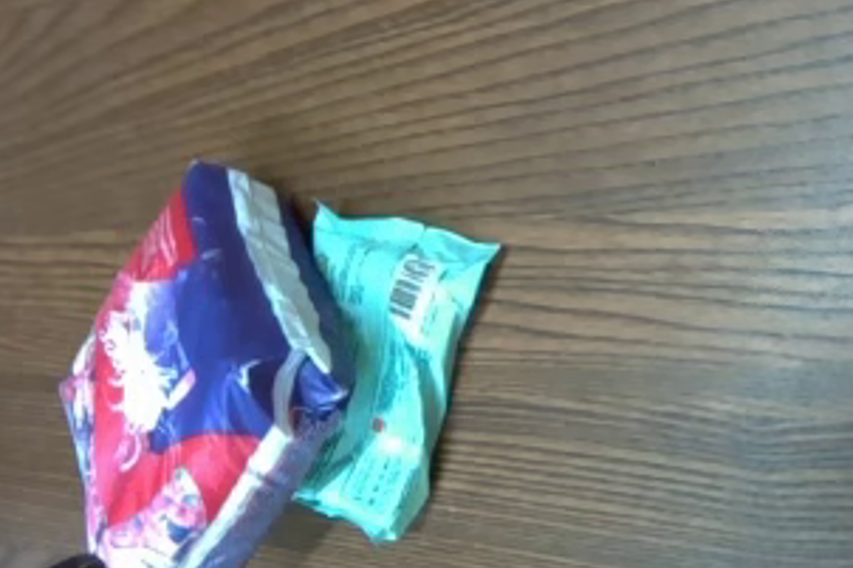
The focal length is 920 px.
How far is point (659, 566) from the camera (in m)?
0.339
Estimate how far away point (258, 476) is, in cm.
31.6
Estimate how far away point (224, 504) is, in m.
0.318
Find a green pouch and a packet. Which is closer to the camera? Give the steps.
Green pouch: pixel (399, 267), depth: about 36.0 cm
Packet: pixel (210, 374), depth: about 32.2 cm
Depths: 32.2 < 36.0
Closer: packet
